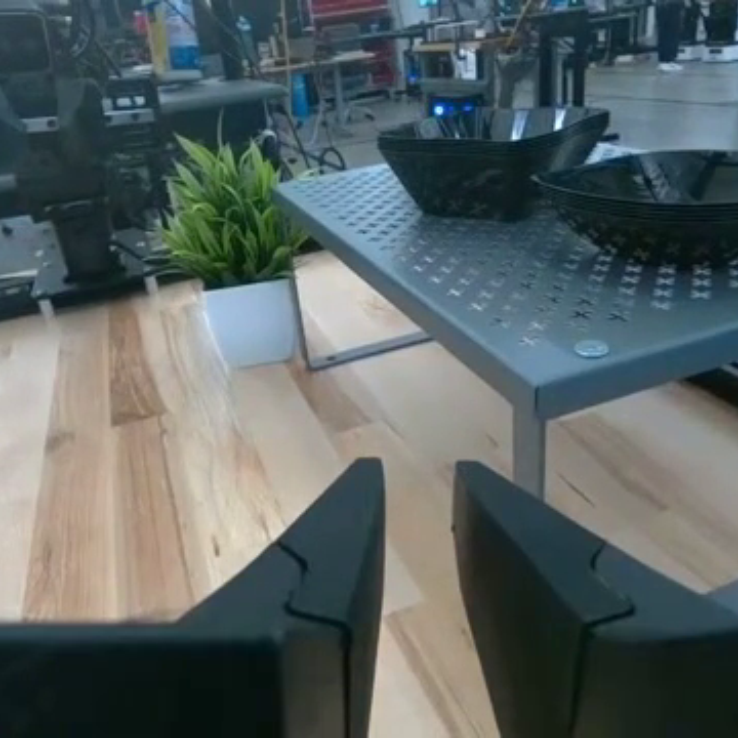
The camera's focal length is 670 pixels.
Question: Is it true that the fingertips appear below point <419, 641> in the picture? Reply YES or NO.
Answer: NO.

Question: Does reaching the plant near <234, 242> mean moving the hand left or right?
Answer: I'm going with left.

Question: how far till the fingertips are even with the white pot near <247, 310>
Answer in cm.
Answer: Something like 37.6cm.

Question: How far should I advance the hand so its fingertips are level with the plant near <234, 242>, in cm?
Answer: Approx. 37.8cm.

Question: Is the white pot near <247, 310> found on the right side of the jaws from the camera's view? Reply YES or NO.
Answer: NO

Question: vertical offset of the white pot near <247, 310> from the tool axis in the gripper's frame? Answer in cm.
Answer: Move the gripper 7.2cm down.

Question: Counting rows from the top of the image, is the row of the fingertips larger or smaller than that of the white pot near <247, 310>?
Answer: The row number is larger for the fingertips.

